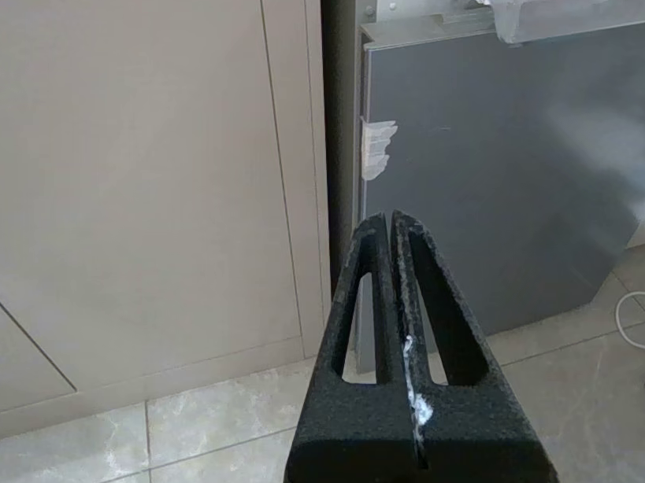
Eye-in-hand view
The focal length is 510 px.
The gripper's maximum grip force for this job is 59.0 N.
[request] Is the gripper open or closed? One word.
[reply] Closed
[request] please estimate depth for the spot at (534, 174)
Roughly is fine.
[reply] 31 in.
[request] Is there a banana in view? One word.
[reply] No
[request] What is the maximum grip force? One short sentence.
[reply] The maximum grip force is 59.0 N.
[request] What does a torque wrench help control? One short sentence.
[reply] It helps control how tightly a bolt or nut is turned.
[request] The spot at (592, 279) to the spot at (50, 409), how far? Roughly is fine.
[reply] 47 in.
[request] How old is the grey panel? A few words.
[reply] Can't tell from the photo.
